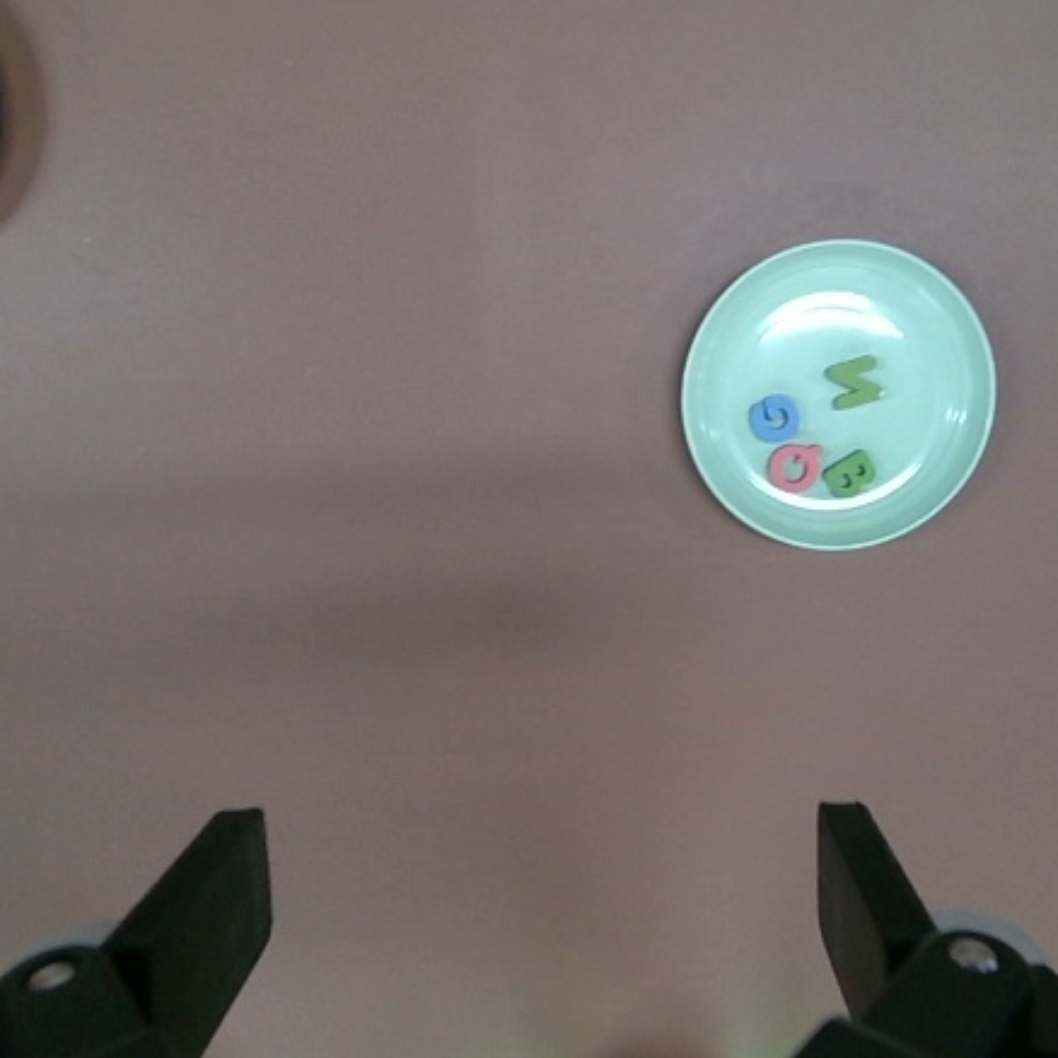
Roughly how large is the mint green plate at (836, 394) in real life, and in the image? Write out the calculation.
Physical span ≈ 19.7 cm
Edges: (682, 394), (993, 394)
Span in pixels = 993 - 682 = 311 px
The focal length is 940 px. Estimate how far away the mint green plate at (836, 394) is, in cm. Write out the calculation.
Distance from the camera = focal length × physical span / span in pixels = 940 × 19.7 / 311 = 59.5 cm
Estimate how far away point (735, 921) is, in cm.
68.4
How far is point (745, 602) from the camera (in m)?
0.645
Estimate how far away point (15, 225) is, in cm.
63.1
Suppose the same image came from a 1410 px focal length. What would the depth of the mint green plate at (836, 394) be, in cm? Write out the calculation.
Distance from the camera = focal length × physical span / span in pixels = 1410 × 19.7 / 311 = 89.3 cm
